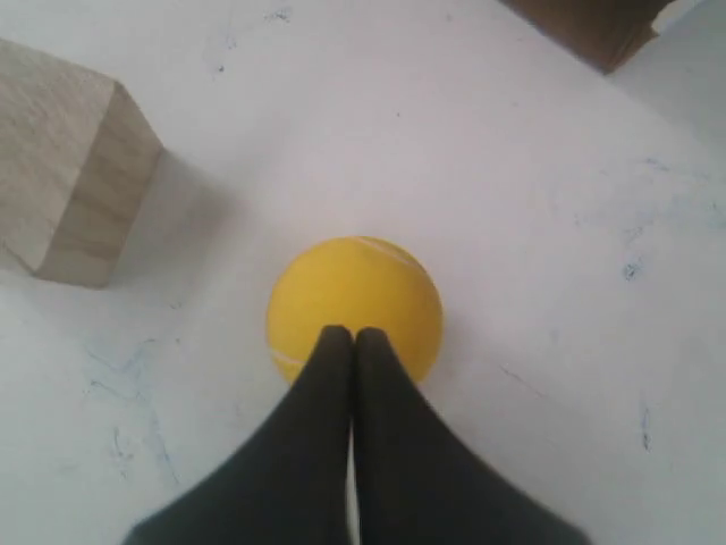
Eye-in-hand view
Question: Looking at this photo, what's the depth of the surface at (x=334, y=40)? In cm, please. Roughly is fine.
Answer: 25 cm

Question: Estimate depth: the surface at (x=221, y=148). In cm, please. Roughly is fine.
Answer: 23 cm

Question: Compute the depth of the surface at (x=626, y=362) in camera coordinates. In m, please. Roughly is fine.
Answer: 0.24 m

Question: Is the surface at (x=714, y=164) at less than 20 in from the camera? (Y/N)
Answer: Y

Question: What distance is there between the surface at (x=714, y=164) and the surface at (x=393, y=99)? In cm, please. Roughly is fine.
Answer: 15 cm

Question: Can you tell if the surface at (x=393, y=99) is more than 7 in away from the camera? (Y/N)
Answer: Y

